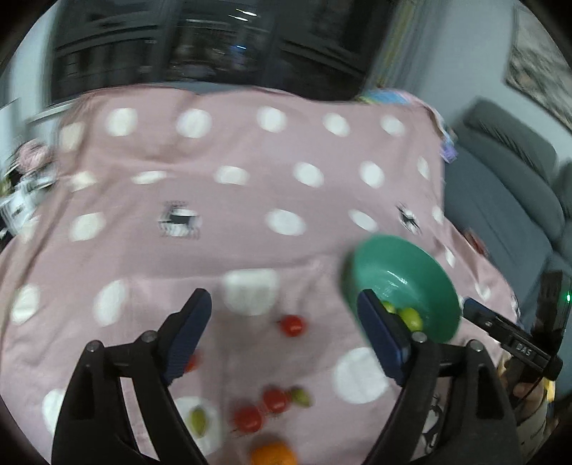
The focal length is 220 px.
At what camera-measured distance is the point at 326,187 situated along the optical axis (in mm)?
555

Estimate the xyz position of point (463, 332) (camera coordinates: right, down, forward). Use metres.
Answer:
(0.371, 0.206, 0.314)

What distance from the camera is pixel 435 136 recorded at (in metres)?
0.58

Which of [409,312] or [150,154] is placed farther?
[150,154]

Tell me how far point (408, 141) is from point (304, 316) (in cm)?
62.2

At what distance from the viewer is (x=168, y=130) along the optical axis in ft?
1.37

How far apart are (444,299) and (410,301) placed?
0.07m

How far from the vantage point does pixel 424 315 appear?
0.32 metres

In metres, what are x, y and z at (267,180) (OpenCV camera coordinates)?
(-0.046, -0.125, 0.504)

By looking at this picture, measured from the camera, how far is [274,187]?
0.49 metres

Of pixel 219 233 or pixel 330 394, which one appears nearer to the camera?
pixel 330 394

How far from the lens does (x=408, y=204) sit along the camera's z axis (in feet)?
1.97

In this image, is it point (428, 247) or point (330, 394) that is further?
point (428, 247)

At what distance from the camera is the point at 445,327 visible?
0.828 ft

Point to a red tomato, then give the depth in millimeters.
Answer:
(292, 326), 250 millimeters

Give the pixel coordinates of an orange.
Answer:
(273, 453)

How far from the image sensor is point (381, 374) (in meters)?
0.20

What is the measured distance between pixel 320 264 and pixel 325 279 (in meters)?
0.03

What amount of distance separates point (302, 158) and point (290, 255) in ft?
1.03

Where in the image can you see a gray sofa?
(500, 200)
